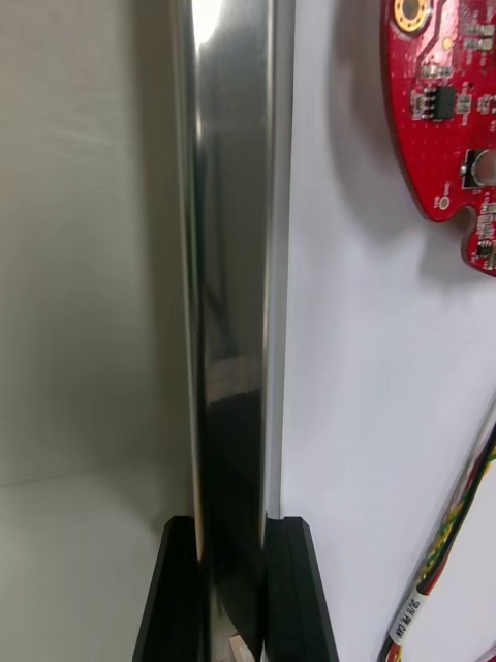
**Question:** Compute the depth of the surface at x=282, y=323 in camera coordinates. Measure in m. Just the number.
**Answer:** 0.106

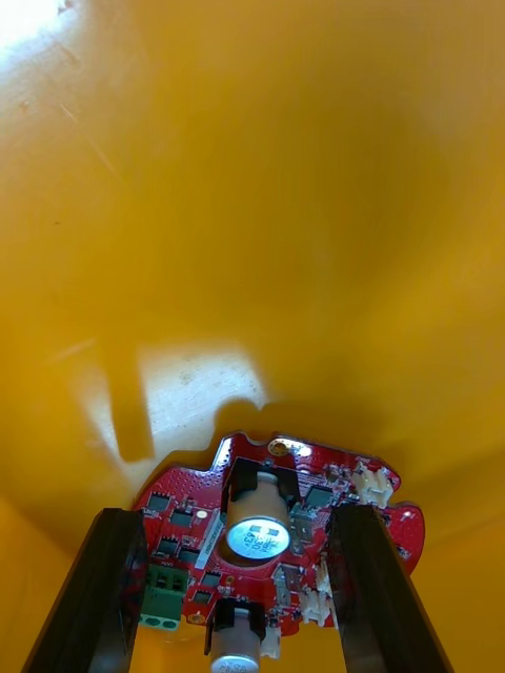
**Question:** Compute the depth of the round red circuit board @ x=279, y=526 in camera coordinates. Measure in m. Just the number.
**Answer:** 0.097

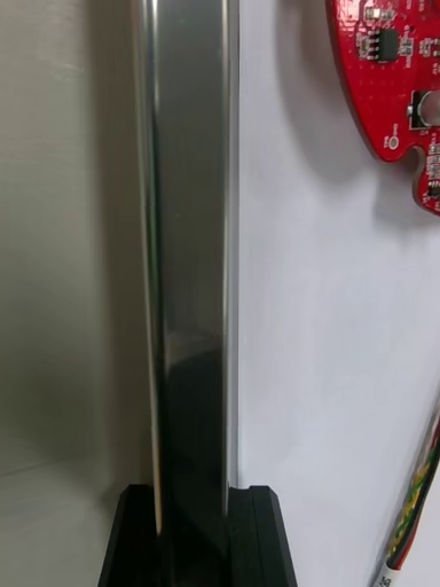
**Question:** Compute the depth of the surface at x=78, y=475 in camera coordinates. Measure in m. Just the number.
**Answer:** 0.100

